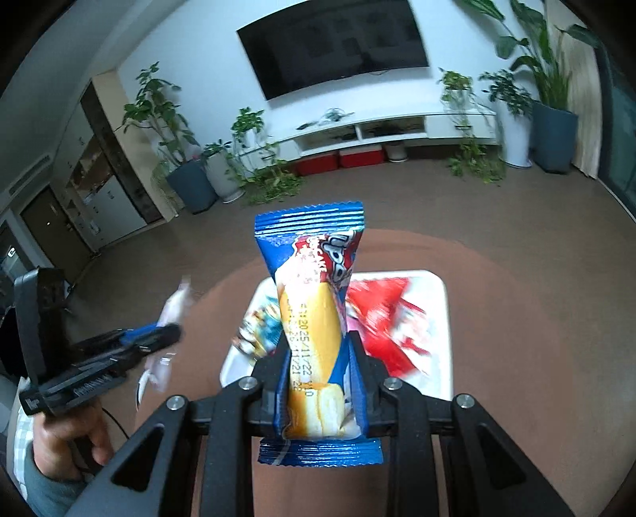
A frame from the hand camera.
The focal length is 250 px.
Assess if the spot at pixel [459, 123] is at a larger distance from the camera than the blue cake pack at pixel [313, 318]. Write 1 for yes and 0 for no. Answer: 1
What is the depth value of the spot at pixel [210, 102]? Answer: It's roughly 5.5 ft from the lens.
What's the depth to the spot at pixel [410, 212]? Answer: Around 4.3 ft.
Give the depth of the spot at pixel [420, 90] relative to the camera. Answer: That's 4.5 ft.
Depth to the spot at pixel [493, 279], please. Answer: 1.0 ft from the camera.
